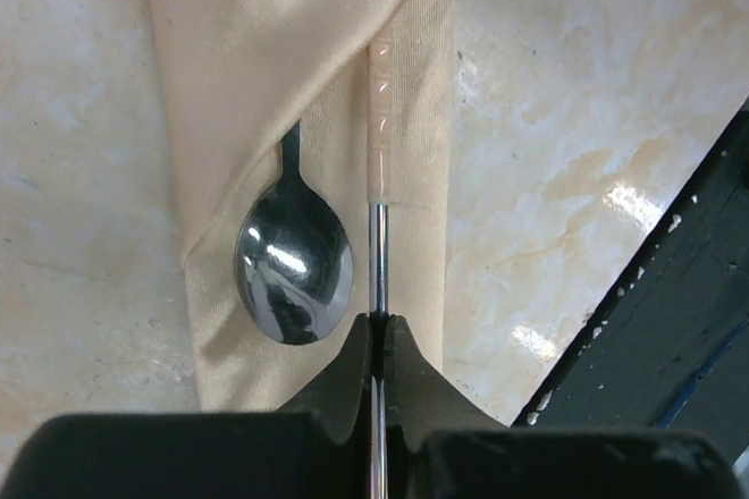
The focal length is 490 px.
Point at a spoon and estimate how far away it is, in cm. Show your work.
Position in the image: (293, 265)
Endpoints: (234, 264), (338, 219)
Apparent size = sqrt((338 - 234)^2 + (264 - 219)^2) = 113 px
Actual size: about 3.5 cm
Depth = focal length * actual size / apparent size = 490 * 3.5 / 113 = 15.2 cm
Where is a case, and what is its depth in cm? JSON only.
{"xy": [234, 84], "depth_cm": 13.7}
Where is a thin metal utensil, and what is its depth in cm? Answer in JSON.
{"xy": [378, 248], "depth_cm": 15.0}
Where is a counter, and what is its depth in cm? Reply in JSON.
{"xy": [18, 220], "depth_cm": 14.6}
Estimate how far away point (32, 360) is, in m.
0.160
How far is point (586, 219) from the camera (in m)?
0.188
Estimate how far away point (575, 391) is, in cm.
21.1
